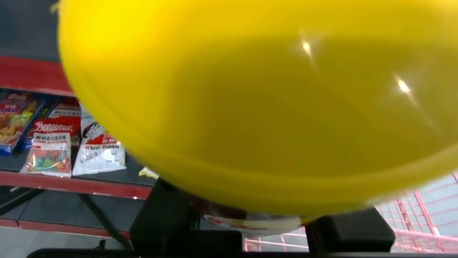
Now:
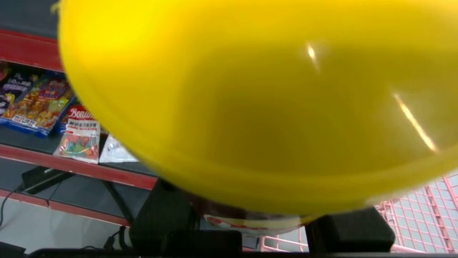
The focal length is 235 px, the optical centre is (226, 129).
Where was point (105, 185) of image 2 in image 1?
[81, 198]
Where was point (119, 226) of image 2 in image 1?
[99, 239]
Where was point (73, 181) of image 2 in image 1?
[44, 198]
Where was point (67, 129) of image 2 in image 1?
[34, 144]
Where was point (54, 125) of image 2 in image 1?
[17, 140]
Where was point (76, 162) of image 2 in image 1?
[47, 177]
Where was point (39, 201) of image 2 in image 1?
[8, 222]
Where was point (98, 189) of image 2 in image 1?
[73, 203]
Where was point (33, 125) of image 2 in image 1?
out of view
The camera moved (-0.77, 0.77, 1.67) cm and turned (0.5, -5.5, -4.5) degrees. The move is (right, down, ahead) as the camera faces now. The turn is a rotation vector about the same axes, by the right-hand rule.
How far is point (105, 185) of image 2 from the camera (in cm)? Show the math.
Same point in image 1: (81, 198)
Lens distortion: small
Without the rotation = (81, 198) rotated by (-0.5, 5.5, 4.5) degrees = (106, 186)
Parallax in x = 106 - 105 = 1 px, too small to triangulate
Estimated depth ≈ 101.1 cm
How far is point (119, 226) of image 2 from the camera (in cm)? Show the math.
Same point in image 1: (99, 239)
Lens distortion: small
Without the rotation = (99, 239) rotated by (-0.5, 5.5, 4.5) degrees = (119, 227)
Parallax in y = 227 - 226 = 1 px, too small to triangulate
Estimated depth ≈ 101.0 cm
